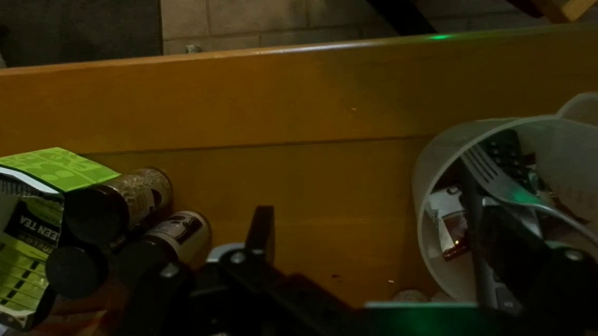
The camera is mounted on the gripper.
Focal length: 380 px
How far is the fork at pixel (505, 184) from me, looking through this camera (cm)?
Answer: Roughly 26.8 cm
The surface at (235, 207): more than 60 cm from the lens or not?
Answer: No
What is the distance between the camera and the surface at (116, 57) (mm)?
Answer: Roughly 1294 mm
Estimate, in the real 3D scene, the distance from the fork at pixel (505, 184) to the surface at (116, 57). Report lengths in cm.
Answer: Roughly 132.9 cm
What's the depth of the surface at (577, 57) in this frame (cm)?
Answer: Roughly 31.5 cm
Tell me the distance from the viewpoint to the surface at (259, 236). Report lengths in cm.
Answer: Roughly 13.2 cm
